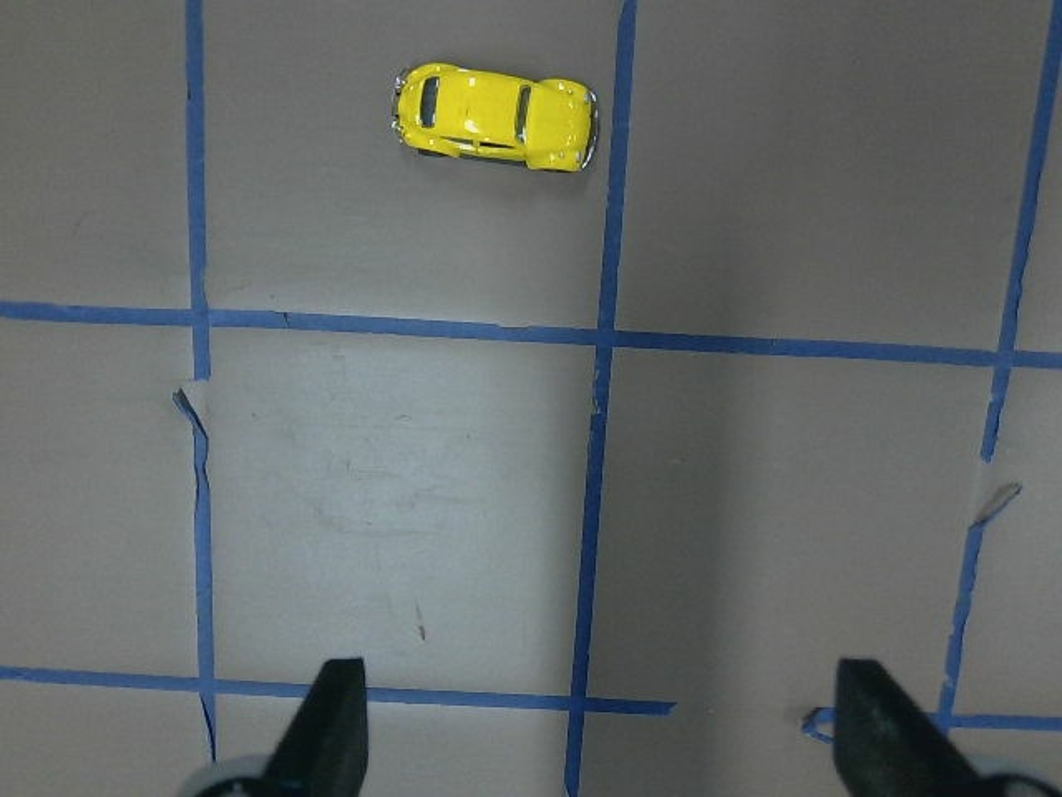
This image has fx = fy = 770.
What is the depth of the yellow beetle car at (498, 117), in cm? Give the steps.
True span: about 11.3 cm
Edges: (392, 103), (596, 130)
Span in pixels = sqrt((596 - 392)^2 + (130 - 103)^2) = 206 px
Distance = focal length * true span / span in pixels = 770 * 11.3 / 206 = 42.2 cm
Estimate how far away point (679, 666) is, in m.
0.49
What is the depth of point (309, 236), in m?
0.45
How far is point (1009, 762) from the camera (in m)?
0.51
